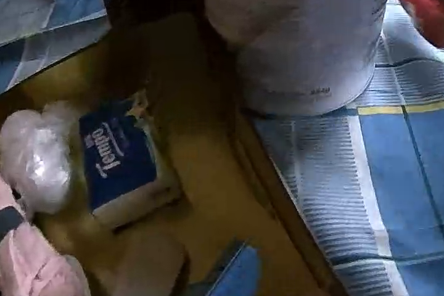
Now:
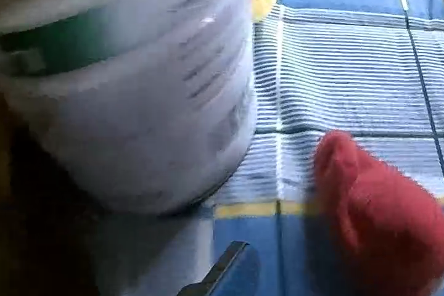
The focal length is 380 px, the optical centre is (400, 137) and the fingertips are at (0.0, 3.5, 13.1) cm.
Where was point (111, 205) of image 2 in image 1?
[272, 108]
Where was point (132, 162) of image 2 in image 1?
[326, 57]
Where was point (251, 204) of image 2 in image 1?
[383, 107]
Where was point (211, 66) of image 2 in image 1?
out of view
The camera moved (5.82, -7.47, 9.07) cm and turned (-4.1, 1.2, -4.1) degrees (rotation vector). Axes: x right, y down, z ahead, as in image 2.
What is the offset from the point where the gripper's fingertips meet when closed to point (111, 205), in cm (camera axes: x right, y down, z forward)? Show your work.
In image 1: (272, 108)
Lens distortion: too large to triangulate
Depth: about 13.9 cm
Right of the camera: about -13.6 cm
Down from the camera: about 3.2 cm
From the fingertips = (right, down, depth) - fingertips = (-13.6, 3.2, 13.9) - (0.0, 3.5, 13.1) = (-13.6, -0.3, 0.8) cm
Would closing now pinch that exact spot? no
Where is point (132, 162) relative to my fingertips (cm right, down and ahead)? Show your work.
In image 1: (326, 57)
Lens distortion: too large to triangulate
Depth: about 11.8 cm
Right of the camera: about -10.2 cm
Down from the camera: about 1.0 cm
From the fingertips = (right, down, depth) - fingertips = (-10.2, 1.0, 11.8) - (0.0, 3.5, 13.1) = (-10.2, -2.5, -1.3) cm
Would closing now pinch that exact spot? no
